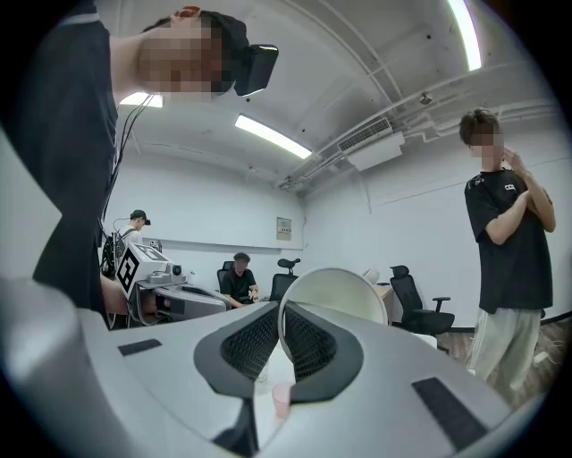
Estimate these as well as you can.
distance from camera to the point at [197, 146]? I need it in m.

2.01 m

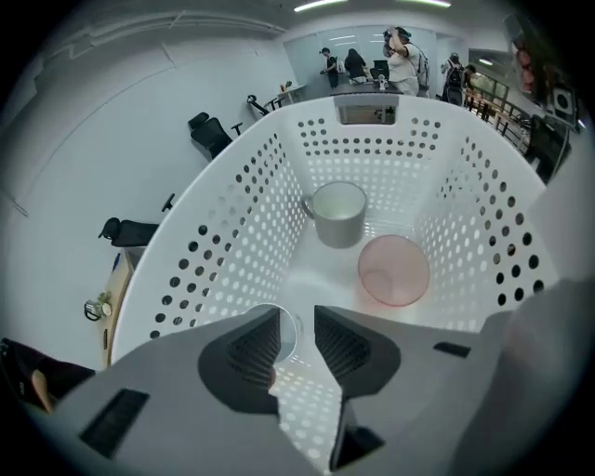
distance from camera to the point at [208, 130]? I need it in m.

1.61 m

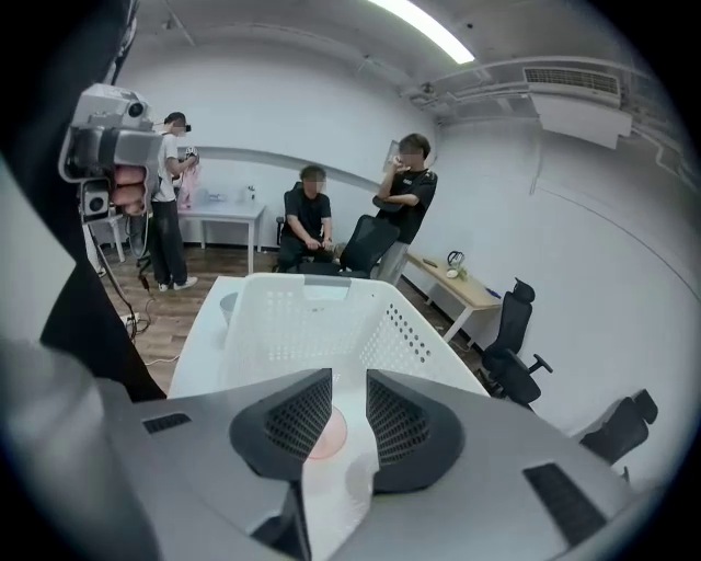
distance from camera to the basket at [319, 311]? I need it in m.

0.29 m

